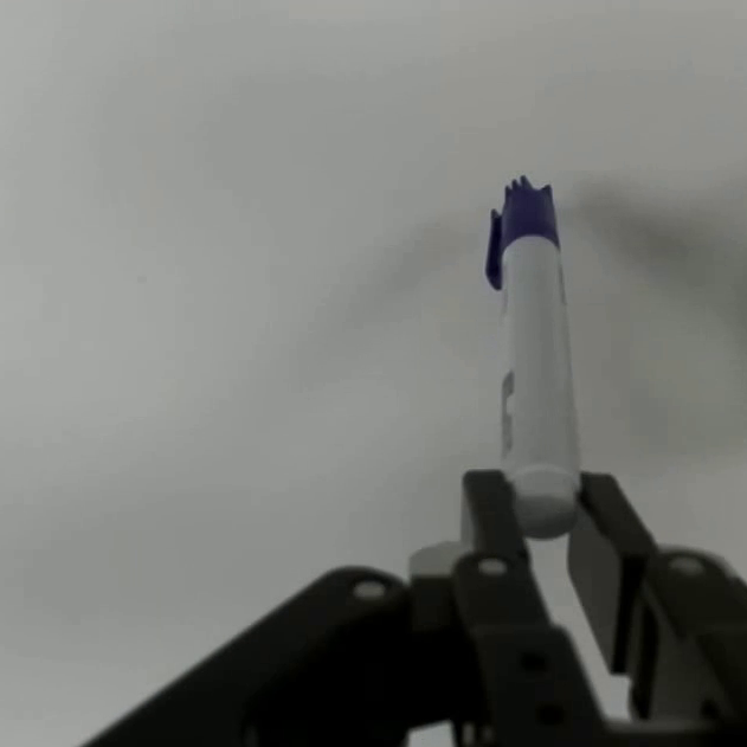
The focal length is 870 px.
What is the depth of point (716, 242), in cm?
28.3
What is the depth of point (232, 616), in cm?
36.1
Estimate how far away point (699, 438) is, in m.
0.308
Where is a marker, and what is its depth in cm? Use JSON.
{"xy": [539, 424], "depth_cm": 17.0}
